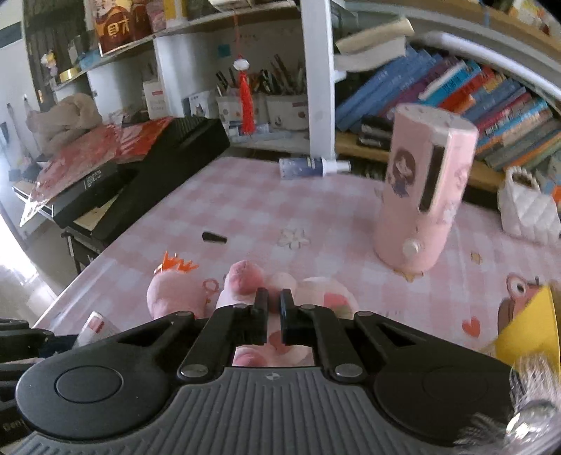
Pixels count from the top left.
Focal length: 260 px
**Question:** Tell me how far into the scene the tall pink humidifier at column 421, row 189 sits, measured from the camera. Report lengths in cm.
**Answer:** 19.4 centimetres.

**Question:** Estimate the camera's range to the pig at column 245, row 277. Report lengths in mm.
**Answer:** 137 millimetres.

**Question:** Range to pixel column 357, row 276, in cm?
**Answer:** 26.5 centimetres.

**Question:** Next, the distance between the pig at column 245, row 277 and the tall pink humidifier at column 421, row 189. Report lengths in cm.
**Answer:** 16.3 centimetres.

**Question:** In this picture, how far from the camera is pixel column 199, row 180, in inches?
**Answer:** 17.9 inches.

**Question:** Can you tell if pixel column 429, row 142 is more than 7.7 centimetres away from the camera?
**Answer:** Yes.

